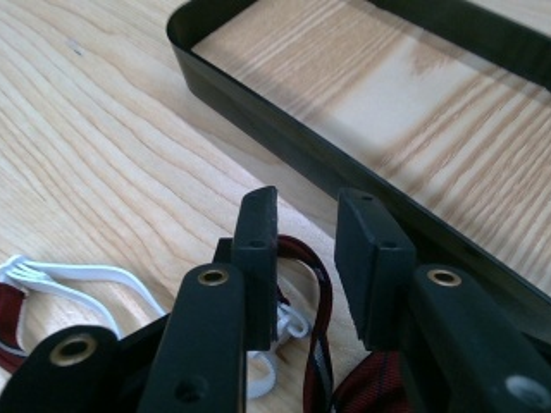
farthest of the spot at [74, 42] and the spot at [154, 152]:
spot at [74, 42]
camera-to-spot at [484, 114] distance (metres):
0.153
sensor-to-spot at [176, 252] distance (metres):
0.143
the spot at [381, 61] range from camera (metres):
0.170
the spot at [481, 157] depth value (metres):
0.144
